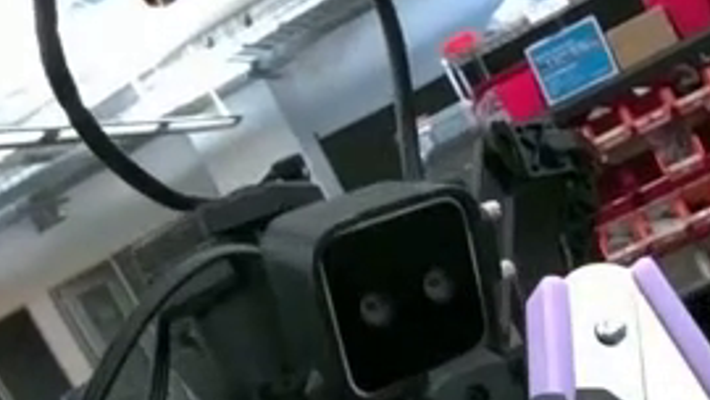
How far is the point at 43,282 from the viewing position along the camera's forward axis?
16.197 feet

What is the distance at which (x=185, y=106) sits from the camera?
17.058ft

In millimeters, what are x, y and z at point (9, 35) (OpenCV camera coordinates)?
(-1673, -795, 4589)

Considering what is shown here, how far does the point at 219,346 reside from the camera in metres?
0.271

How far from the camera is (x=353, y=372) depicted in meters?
0.212

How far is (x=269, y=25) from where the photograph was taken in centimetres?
506.8

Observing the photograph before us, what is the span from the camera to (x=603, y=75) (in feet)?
6.257

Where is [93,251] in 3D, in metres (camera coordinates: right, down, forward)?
(-1.407, 0.296, 4.937)

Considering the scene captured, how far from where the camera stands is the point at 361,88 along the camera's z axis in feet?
16.334

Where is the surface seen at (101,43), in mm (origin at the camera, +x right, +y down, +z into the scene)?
(-1295, -804, 4798)

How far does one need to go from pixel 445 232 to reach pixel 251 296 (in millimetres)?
76

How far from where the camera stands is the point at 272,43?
5138 mm

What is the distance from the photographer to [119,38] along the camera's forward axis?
4822 millimetres
